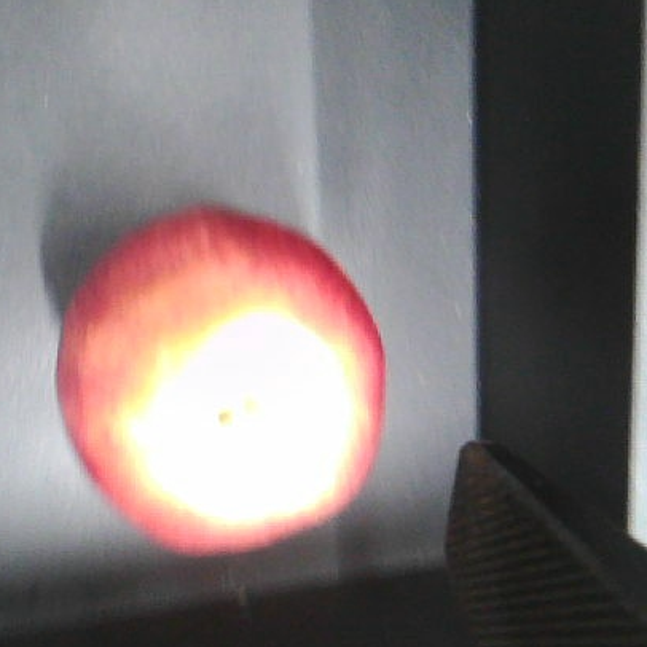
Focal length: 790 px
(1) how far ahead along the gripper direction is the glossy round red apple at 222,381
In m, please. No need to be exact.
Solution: 0.04
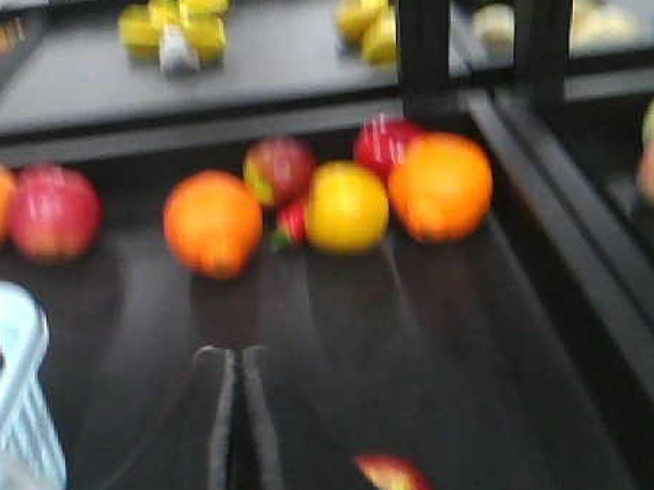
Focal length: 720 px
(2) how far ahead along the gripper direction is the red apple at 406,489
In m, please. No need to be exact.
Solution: 0.19
